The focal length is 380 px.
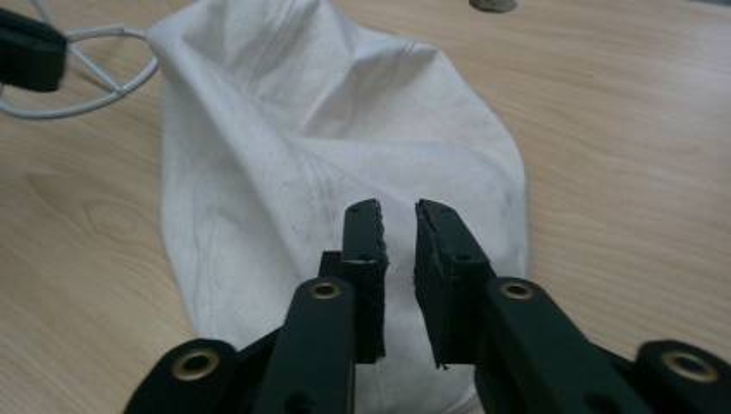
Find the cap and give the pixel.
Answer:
(330, 156)

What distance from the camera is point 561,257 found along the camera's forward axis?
0.198 meters

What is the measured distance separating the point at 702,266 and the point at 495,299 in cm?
19.5

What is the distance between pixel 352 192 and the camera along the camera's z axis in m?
0.165

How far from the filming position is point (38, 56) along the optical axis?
0.568ft

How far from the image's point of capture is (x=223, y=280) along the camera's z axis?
0.172m

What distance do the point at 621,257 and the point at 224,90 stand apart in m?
0.222

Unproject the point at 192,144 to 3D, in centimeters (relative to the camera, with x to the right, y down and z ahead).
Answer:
(-9.6, -3.5, 20.8)

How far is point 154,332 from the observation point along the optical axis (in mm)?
180

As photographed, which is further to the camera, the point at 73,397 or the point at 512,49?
the point at 512,49

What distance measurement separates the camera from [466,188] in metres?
0.180

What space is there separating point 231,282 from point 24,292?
122 mm

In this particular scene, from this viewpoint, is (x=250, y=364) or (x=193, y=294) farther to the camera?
(x=193, y=294)

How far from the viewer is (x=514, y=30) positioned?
0.354 meters

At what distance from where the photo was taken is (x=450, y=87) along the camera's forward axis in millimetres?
243

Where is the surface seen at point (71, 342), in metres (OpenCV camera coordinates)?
(-0.141, 0.065, 0.179)

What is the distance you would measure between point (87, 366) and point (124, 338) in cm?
1.8

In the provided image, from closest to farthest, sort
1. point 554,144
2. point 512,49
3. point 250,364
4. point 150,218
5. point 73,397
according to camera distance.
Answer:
point 250,364
point 73,397
point 150,218
point 554,144
point 512,49
